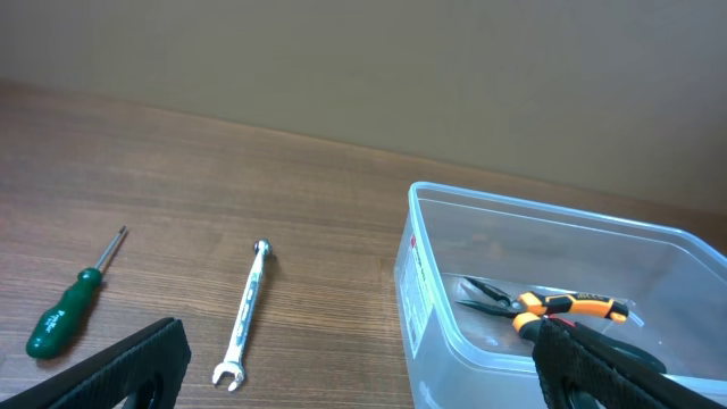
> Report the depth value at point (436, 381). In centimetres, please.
23.1cm
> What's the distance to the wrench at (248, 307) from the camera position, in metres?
0.288m
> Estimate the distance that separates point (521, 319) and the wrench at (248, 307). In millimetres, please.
236mm
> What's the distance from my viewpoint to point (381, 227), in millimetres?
435mm
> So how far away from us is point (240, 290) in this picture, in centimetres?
31.1cm
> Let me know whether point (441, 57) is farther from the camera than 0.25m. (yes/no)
yes
